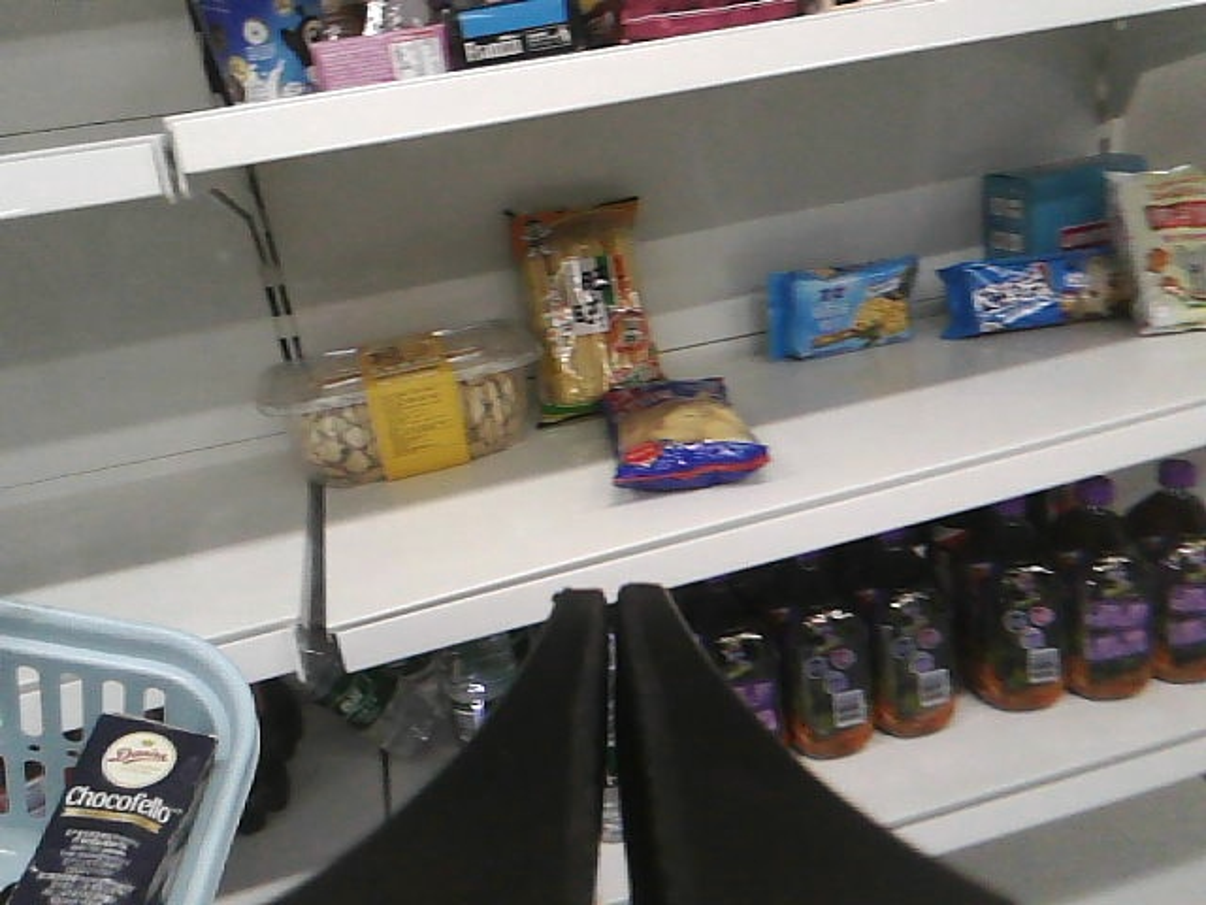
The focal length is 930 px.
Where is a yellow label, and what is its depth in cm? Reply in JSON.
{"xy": [411, 387], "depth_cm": 74.6}
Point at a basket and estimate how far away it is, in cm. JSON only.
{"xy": [72, 668], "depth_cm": 38.7}
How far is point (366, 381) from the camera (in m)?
0.751
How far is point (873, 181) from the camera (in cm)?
97.4
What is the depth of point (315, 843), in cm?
80.8
